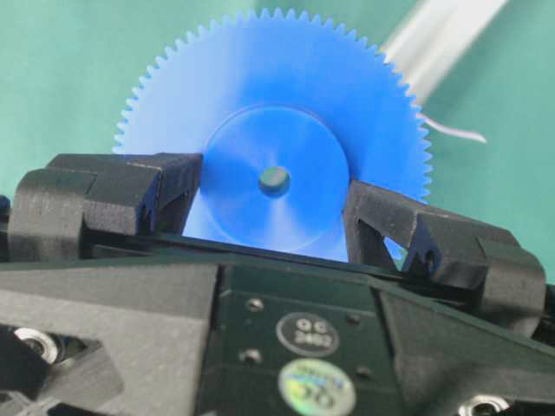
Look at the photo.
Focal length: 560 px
**How far is point (240, 178) from me, looking through this camera? Answer in millimetres.**
The camera is 179 mm from point (240, 178).

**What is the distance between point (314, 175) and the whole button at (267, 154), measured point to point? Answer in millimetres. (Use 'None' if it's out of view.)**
None

**Any gear in view? Reply YES or NO.**
YES

